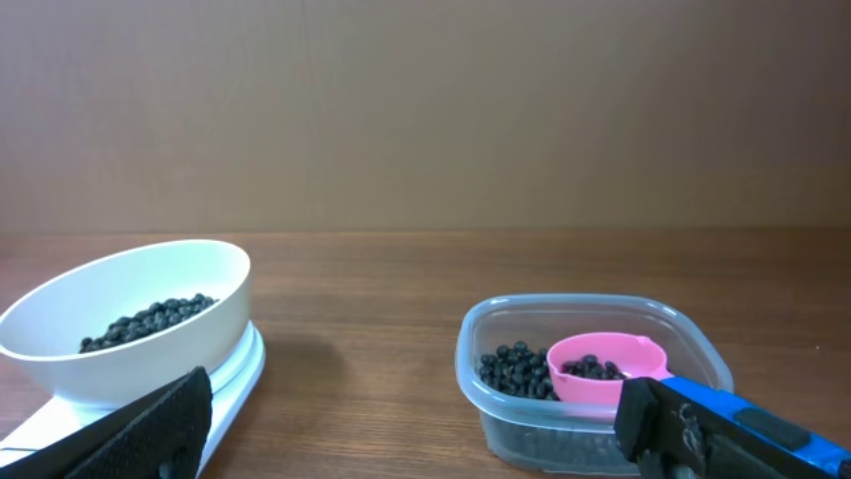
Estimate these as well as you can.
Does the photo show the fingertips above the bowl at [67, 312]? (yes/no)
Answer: No.
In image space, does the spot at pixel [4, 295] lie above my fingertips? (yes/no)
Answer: Yes.
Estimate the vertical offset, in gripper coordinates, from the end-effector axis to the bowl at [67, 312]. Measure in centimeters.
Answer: 13 centimeters down.
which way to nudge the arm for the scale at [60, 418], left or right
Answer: Left.
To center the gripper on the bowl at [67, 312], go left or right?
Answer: Left.
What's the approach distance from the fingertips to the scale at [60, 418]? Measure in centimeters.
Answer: 16 centimeters.
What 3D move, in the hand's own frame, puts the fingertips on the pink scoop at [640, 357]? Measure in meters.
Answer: 0.15 meters to the right / 0.13 meters down / 0.17 meters forward.
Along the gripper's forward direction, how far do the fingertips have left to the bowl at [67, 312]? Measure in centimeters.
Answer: 22 centimeters.
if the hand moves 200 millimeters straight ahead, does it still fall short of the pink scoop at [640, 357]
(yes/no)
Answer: No.
